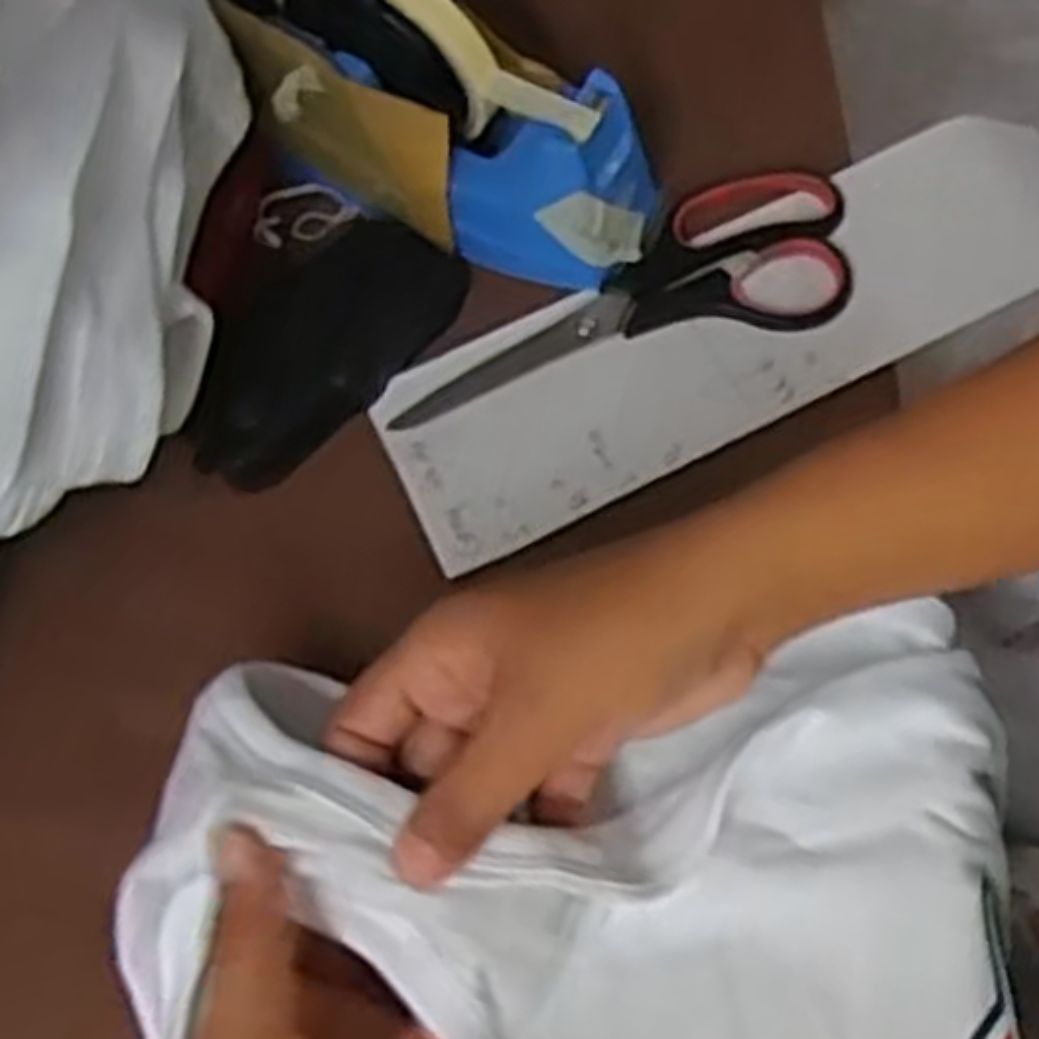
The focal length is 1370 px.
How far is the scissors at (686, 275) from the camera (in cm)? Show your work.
Edge pixels: (387, 421), (847, 304)
Real span parallel to the image plane ~ 17.8 cm
Apparent span = sqrt((847 - 387)**2 + (421 - 304)**2) = 475 px
Depth = focal length * real span / apparent span = 1370 * 17.8 / 475 = 51.3 cm
